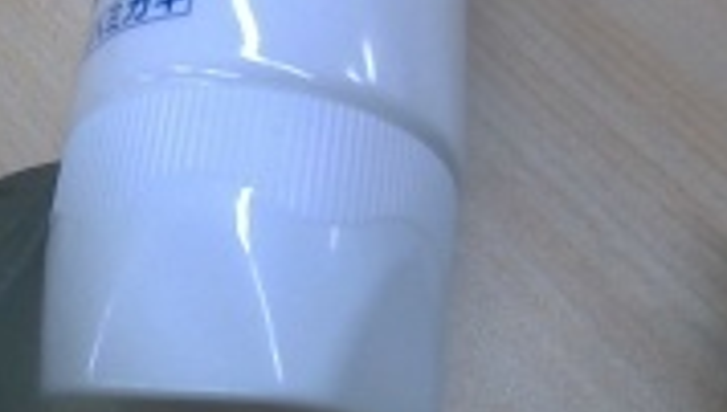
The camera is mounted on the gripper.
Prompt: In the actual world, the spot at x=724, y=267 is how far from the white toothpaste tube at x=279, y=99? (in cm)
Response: Roughly 6.5 centimetres

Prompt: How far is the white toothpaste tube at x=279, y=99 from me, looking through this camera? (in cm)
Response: Roughly 7.2 centimetres

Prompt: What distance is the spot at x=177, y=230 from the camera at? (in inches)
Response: Roughly 2.7 inches

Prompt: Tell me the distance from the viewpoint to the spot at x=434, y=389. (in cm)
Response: Roughly 7.8 centimetres

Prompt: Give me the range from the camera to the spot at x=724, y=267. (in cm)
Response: Roughly 10.9 centimetres

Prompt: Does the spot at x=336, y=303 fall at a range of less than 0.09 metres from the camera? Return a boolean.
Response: True

